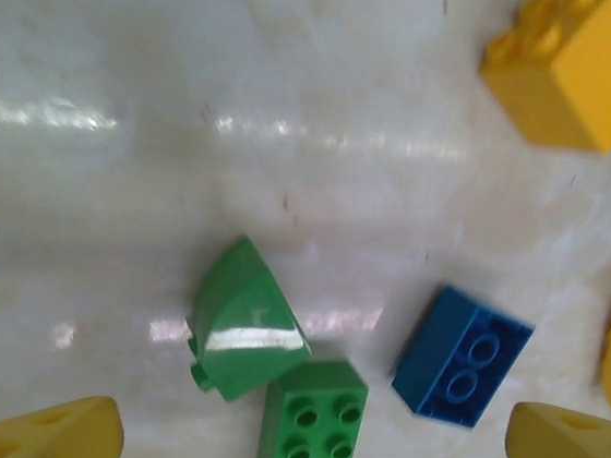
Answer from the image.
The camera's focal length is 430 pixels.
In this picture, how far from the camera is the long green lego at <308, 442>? 153 mm
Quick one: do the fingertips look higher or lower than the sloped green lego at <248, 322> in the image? lower
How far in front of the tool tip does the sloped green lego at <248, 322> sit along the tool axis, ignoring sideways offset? 30 mm
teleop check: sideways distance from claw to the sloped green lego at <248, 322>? left 18 mm
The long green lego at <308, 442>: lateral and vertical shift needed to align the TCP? left 2 mm / down 52 mm
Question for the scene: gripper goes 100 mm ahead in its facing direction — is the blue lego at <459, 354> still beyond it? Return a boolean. false
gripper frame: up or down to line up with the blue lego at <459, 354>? down
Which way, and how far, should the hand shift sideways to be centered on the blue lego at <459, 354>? right 55 mm
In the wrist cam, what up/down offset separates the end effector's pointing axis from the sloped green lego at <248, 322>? up 6 mm
